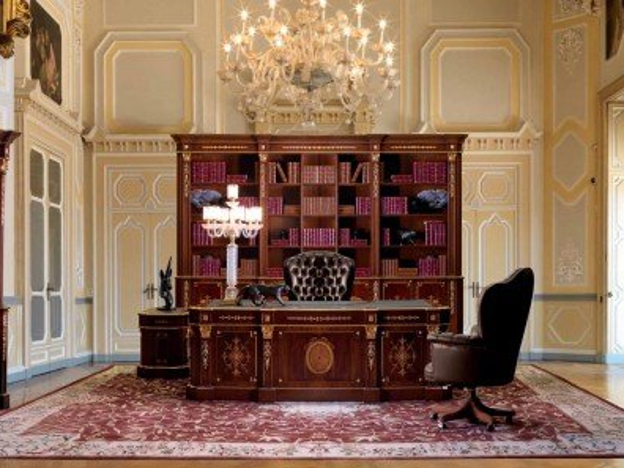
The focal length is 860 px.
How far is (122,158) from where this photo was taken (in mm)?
11915

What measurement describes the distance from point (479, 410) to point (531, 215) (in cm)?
583

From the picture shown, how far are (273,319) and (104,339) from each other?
5.03m

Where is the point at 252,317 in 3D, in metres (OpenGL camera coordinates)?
(-0.52, -0.74, -7.65)

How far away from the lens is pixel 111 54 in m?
12.0

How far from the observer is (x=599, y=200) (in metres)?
11.2

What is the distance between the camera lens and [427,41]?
11.9 metres

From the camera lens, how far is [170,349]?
961 cm

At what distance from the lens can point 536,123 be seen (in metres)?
11.9

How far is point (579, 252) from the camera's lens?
1157cm

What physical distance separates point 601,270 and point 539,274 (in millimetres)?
872

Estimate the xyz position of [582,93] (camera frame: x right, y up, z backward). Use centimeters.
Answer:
(362, 188, -1151)

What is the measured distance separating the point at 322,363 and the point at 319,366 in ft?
0.13

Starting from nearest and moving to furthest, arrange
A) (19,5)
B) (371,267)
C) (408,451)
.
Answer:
(408,451) < (19,5) < (371,267)

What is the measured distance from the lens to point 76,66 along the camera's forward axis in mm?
11670

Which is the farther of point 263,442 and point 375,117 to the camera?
point 375,117

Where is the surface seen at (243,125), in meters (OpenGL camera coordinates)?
(-0.95, 1.51, -11.98)

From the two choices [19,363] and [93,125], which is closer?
[19,363]

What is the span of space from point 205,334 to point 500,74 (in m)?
6.34

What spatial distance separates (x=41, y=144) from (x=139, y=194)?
2.17m

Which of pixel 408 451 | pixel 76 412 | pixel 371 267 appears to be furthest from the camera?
pixel 371 267

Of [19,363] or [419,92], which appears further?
[419,92]

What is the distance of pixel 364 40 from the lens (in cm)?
792
